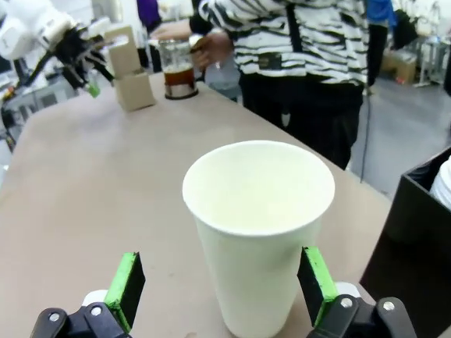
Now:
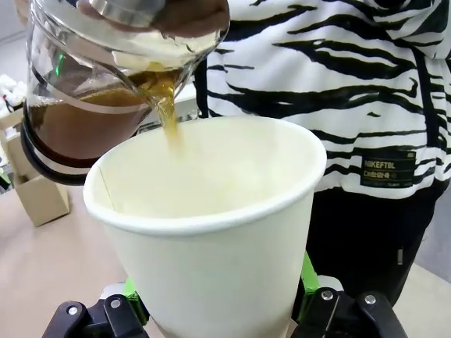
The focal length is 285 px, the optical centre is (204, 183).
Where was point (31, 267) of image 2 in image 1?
[135, 131]
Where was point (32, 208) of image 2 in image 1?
[127, 97]
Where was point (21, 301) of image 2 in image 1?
[135, 147]
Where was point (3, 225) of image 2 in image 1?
[91, 114]
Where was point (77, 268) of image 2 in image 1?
[175, 129]
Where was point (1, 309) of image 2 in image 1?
[118, 152]
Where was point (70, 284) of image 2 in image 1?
[173, 136]
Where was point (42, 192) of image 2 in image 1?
[138, 86]
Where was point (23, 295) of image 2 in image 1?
[135, 144]
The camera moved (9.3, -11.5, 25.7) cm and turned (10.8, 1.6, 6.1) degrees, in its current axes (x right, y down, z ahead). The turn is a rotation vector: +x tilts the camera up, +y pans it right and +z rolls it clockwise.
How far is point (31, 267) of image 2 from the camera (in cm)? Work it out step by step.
Same point in image 1: (135, 131)
Lens distortion: too large to triangulate
Estimated depth ≈ 38.3 cm
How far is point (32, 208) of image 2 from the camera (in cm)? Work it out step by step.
Same point in image 1: (127, 97)
Lens distortion: too large to triangulate
Estimated depth ≈ 48.2 cm
